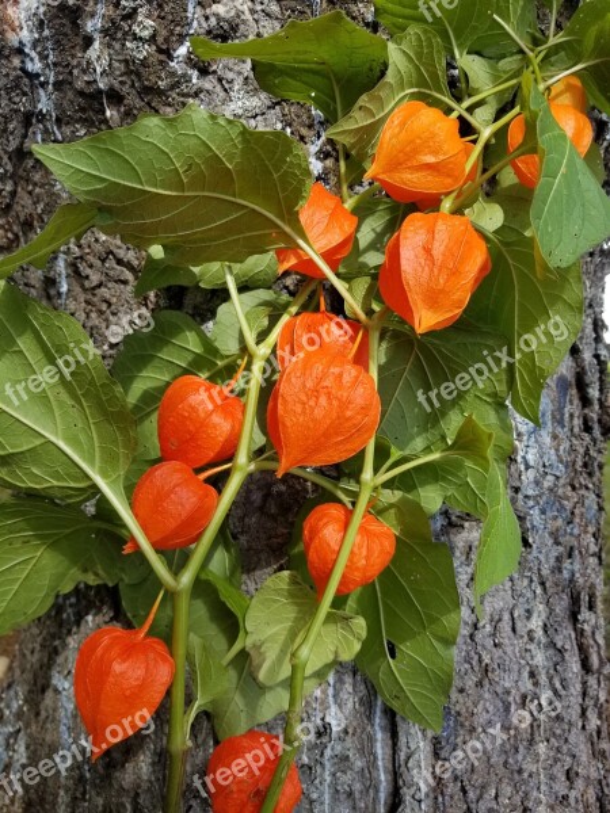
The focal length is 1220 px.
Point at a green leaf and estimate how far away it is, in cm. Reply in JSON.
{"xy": [190, 183], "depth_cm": 43.2}
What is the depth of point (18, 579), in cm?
50.6
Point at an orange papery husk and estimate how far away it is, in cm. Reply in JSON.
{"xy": [119, 683], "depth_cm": 42.2}
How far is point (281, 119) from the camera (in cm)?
55.6
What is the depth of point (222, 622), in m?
0.504
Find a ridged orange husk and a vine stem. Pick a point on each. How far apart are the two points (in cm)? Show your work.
Ridged orange husk: pixel (321, 411), depth ≈ 42.1 cm
Vine stem: pixel (326, 605), depth ≈ 42.8 cm
Gap across the image ≈ 6.8 cm
Depth gap = 42.8 - 42.1 = 0.7 cm
Distance = sqrt(gap across the image^2 + depth gap^2) = sqrt(6.8^2 + 0.7^2) = 6.8 cm
